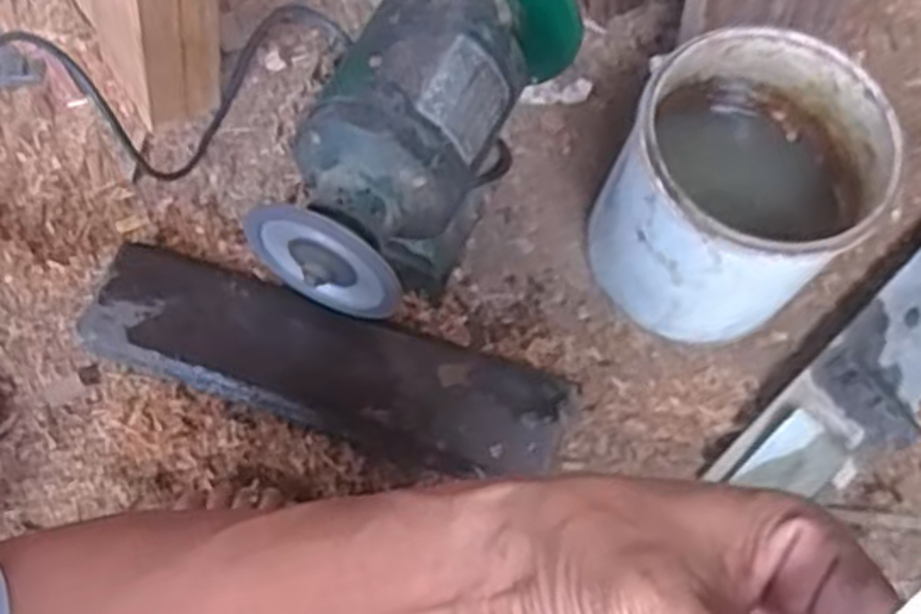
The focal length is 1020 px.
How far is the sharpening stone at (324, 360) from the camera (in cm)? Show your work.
Edge pixels: (94, 295), (561, 448)
Actual size ≈ 38.3 cm
Size in pixels = √((561 − 94)² + (448 − 295)²) = 491 px
Depth = focal length × actual size ÷ size in pixels = 1020 × 38.3 ÷ 491 = 79.6 cm
